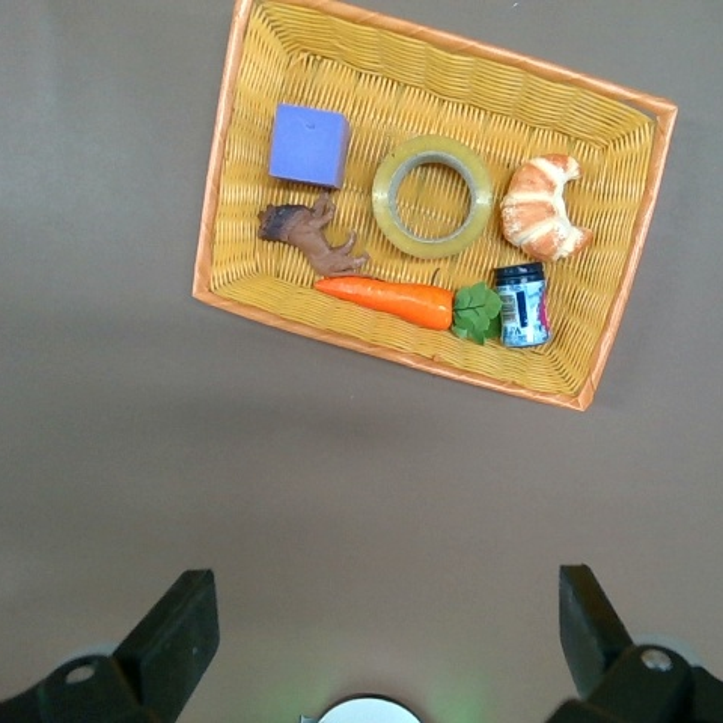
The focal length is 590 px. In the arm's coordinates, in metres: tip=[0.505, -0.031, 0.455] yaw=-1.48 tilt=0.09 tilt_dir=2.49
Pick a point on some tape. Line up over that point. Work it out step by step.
Tape: at (427, 149)
Where the gripper would land: (438, 348)
Gap right in the image: about -0.008 m
Gap up in the image: about 0.185 m
Image right, in the arm's axes = (cos(yaw), sin(yaw)) = (cos(-1.48), sin(-1.48)) = (0.091, -0.996)
Image up, in the arm's axes = (-sin(yaw), cos(yaw)) = (0.996, 0.091)
Move = gap right * image right + gap up * image up = -0.008 * (0.091, -0.996) + 0.185 * (0.996, 0.091) = (0.184, 0.025) m
Target = tip + move = (0.505, -0.031) + (0.184, 0.025) = (0.689, -0.006) m
Distance to move = sqrt(0.184^2 + 0.025^2) = 0.186 m
Lined up already (within 0.02 m)? 0.186 >= 0.02, so no
